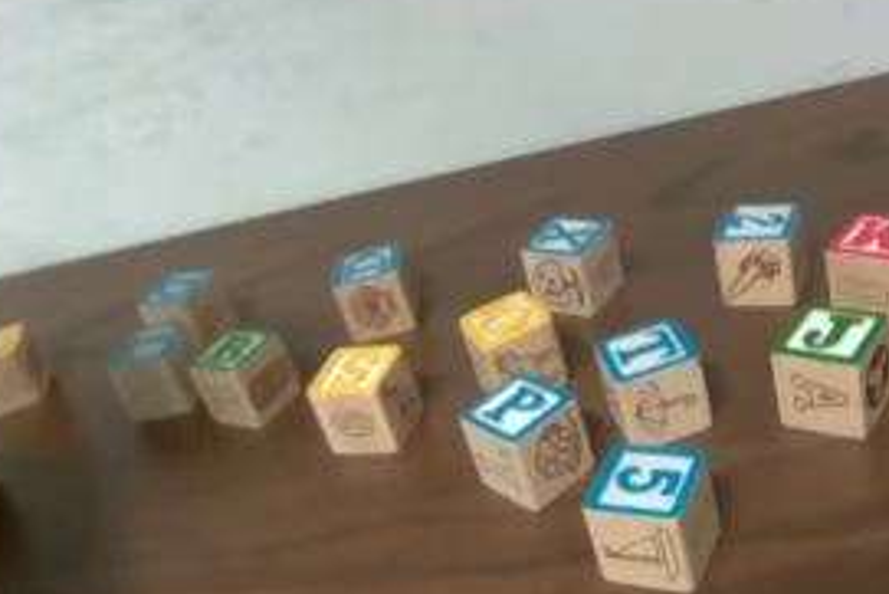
### Would the block near 647,500 get closer to the centre if the camera's view shifted left?
No.

### If the arm carries something sideways from the block near 647,500 to the red-rimmed cube near 880,254, which direction does it move across the picture, left or right?
Right.

### Zoomed in at the bottom of this image and scrolling up, which of the block near 647,500 or the red-rimmed cube near 880,254 comes into view first?
The block.

